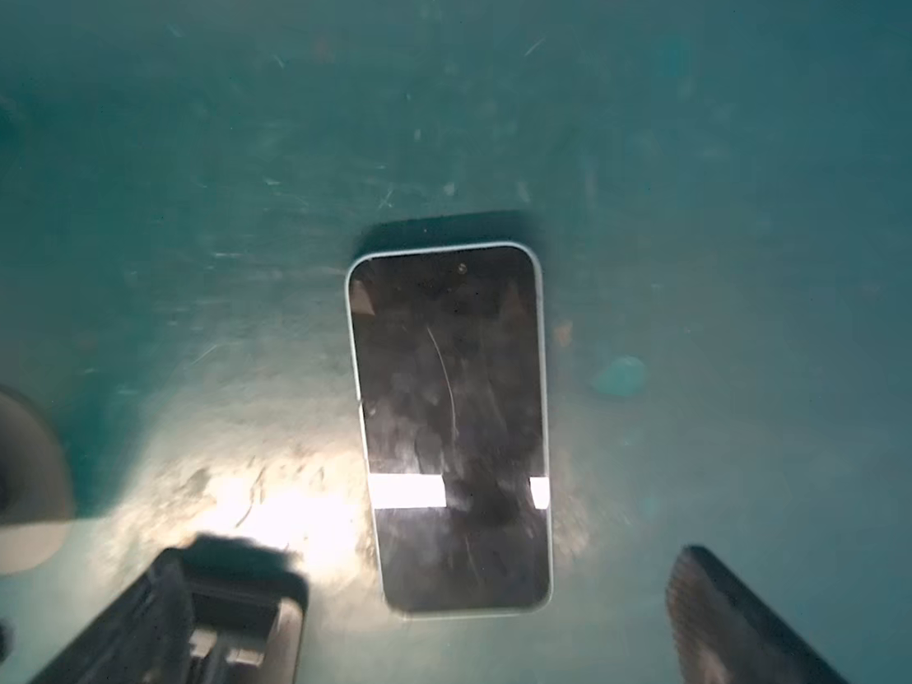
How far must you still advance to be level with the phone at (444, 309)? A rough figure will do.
0.12 m.
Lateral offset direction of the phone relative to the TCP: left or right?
Right.
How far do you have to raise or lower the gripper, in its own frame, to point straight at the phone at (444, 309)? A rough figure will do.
Down 0.02 m.
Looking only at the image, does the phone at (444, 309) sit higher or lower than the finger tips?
Higher.
